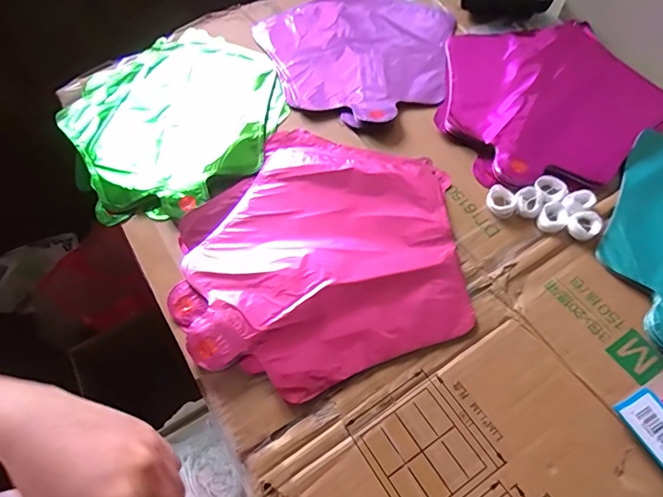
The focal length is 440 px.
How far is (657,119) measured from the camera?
47.0cm

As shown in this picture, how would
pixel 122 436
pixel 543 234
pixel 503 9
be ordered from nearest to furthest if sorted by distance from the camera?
pixel 122 436 → pixel 543 234 → pixel 503 9

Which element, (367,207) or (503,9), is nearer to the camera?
(367,207)

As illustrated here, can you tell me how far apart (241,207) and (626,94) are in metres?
0.431

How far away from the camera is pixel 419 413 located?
1.077 ft

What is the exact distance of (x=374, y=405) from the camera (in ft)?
1.090

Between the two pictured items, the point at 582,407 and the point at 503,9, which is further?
the point at 503,9

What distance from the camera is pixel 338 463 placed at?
31.4 centimetres

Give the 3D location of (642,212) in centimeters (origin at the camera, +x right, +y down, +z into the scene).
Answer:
(28.1, -3.3, 40.5)

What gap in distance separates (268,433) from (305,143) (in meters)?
0.284

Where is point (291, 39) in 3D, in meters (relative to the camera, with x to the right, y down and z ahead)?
(-0.051, -0.264, 0.552)

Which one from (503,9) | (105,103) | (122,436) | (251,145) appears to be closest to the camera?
(122,436)

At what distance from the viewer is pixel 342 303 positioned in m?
0.361

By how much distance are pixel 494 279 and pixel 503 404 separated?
103 mm

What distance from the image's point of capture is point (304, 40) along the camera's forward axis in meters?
0.546

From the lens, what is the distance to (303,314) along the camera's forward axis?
1.167 feet

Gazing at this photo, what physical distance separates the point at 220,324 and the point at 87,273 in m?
0.651

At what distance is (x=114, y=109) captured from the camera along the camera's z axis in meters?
0.497

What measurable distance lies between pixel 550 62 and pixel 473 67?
0.293 feet

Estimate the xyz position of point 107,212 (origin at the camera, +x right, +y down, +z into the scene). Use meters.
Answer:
(-0.224, -0.036, 0.431)

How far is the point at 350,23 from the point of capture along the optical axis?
1.826 ft

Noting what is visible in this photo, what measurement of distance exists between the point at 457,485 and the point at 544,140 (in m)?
0.332

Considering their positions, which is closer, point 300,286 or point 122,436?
point 122,436
